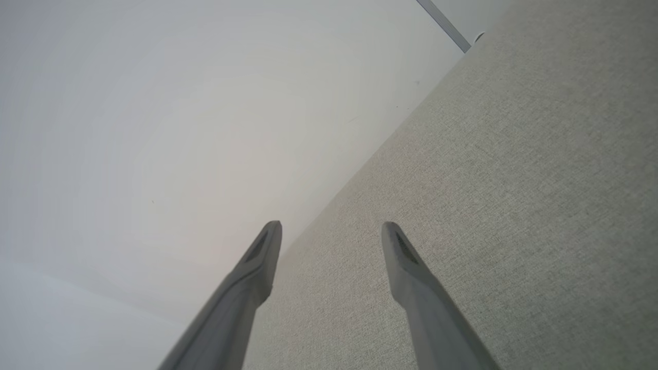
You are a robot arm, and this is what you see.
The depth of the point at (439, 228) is 21.0 cm.
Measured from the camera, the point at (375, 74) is 54.2 cm away.
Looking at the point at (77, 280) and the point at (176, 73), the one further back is the point at (77, 280).
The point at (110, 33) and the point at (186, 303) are 90.9 cm apart.
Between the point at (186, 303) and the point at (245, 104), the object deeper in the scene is the point at (186, 303).
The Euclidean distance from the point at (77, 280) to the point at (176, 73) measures 92.7 cm.
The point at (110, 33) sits 48.9 cm from the camera.
